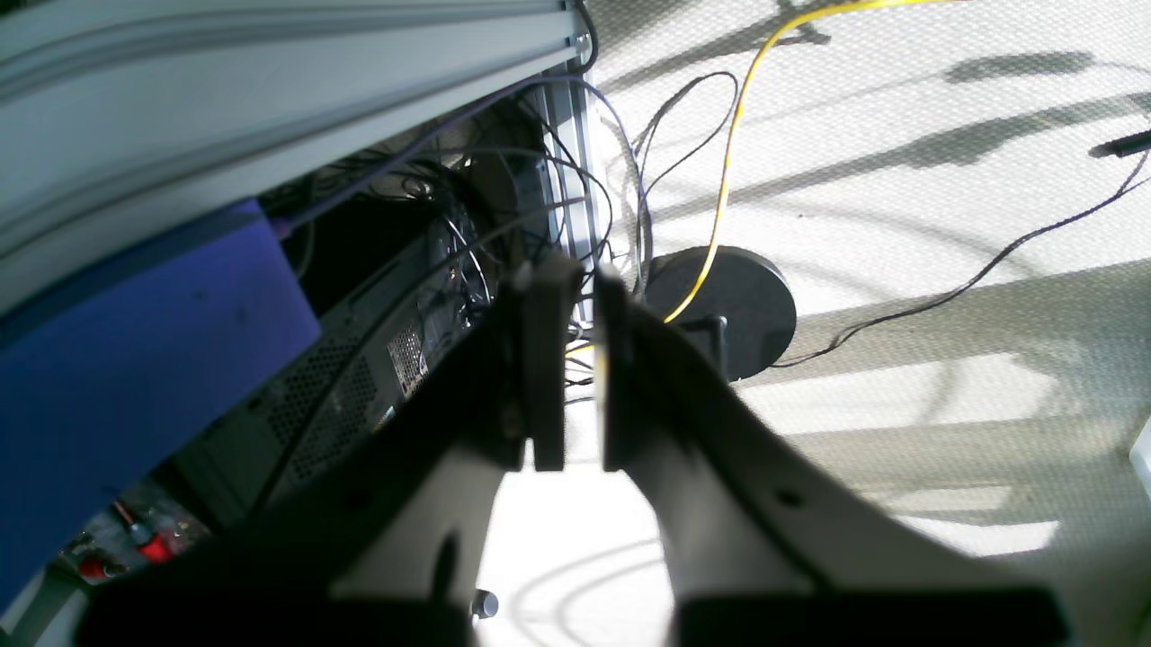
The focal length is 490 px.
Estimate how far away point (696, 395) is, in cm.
7.6
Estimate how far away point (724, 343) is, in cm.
73.3
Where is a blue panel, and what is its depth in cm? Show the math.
Position in the image: (117, 359)
Endpoints: (35, 300), (169, 454)
Apparent span = √((169 − 35)² + (454 − 300)²) = 204 px
Actual span ≈ 4.5 cm
Depth = focal length × actual span ÷ apparent span = 490 × 4.5 ÷ 204 = 10.8 cm
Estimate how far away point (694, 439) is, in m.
0.067
